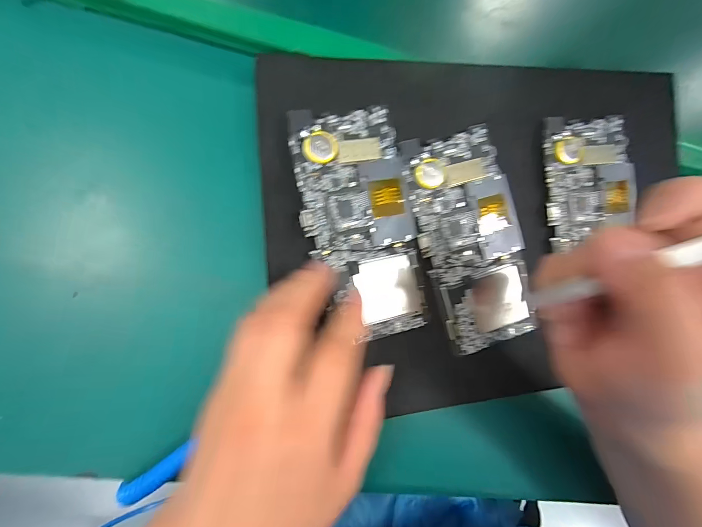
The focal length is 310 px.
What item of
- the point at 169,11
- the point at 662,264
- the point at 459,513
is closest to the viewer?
the point at 662,264

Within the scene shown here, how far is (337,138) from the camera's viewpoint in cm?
20.9

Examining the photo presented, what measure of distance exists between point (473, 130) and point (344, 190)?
10.8cm

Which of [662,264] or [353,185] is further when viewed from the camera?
[353,185]

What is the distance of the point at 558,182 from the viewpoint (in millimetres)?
242

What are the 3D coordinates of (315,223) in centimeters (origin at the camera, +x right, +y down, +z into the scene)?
(-2.3, -2.6, 20.5)

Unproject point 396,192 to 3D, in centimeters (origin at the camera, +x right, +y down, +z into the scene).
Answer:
(3.1, -4.9, 21.7)

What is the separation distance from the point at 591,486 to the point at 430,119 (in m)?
0.387

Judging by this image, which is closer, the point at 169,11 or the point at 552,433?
the point at 169,11

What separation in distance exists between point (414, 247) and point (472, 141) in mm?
91

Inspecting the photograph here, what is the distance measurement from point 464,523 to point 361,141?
0.318 meters

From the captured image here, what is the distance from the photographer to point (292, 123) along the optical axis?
0.205m

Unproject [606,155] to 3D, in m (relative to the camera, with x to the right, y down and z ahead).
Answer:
(0.203, -0.086, 0.250)

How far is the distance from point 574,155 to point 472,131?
83 millimetres

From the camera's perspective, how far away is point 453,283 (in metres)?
0.225

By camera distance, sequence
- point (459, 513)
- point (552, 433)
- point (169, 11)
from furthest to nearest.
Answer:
point (459, 513) > point (552, 433) > point (169, 11)

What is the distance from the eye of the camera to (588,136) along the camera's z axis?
0.246 metres

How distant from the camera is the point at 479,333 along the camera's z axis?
22.8 centimetres

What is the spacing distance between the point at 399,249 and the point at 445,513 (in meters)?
0.233

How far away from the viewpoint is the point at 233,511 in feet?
0.443

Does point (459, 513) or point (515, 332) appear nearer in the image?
point (515, 332)

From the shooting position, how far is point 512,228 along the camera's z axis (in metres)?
0.229

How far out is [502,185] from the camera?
22.9 centimetres
